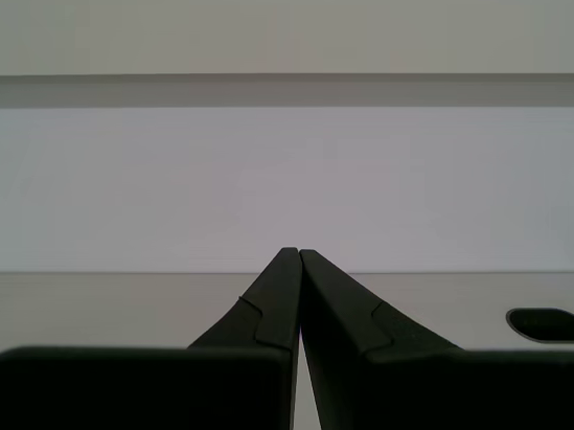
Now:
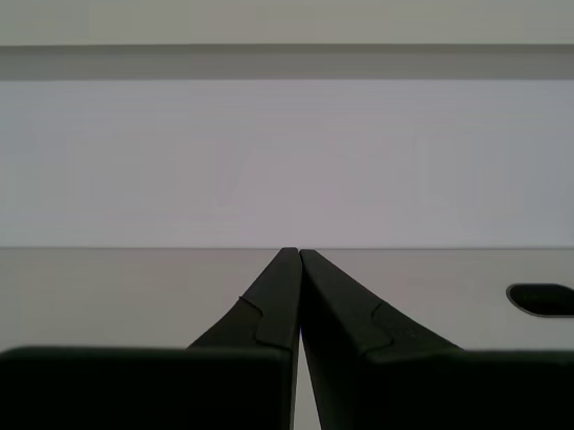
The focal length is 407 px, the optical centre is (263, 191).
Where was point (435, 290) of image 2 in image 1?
[435, 315]
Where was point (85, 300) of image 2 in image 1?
[87, 327]
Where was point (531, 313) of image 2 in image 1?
[531, 338]
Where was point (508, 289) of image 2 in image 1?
[508, 314]
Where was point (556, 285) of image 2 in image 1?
[556, 309]
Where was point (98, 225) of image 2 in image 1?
[100, 247]
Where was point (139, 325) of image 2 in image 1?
hidden
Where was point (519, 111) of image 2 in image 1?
[520, 136]
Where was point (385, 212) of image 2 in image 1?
[386, 235]
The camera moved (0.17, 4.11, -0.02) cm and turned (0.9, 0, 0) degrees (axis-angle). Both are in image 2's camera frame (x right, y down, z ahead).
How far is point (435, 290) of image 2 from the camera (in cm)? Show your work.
Same point in image 1: (435, 315)
Lens distortion: small
Corrected for the turn = (435, 315) rotated by (-0.9, 0, 0) degrees = (436, 322)
Parallax in y = 322 - 290 = 32 px
Pixels from centre = 322 - 191 = 131 px
Depth = (focal length * move down - pixels from centre * move ahead) / parallax = (407 * 4.11 - 131 * (-0.02)) / 32 = (1672.77 - (-2.62)) / 32 = 1675.39 / 32 = 52.4 cm
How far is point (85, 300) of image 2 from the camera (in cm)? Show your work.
Same point in image 1: (87, 327)
Lens distortion: small
Corrected for the turn = (87, 327) rotated by (-0.9, 0, 0) degrees = (86, 334)
Parallax in y = 334 - 300 = 34 px
Pixels from centre = 334 - 191 = 143 px
Depth = (focal length * move down - pixels from centre * move ahead) / parallax = (407 * 4.11 - 143 * (-0.02)) / 34 = (1672.77 - (-2.86)) / 34 = 1675.63 / 34 = 49.3 cm
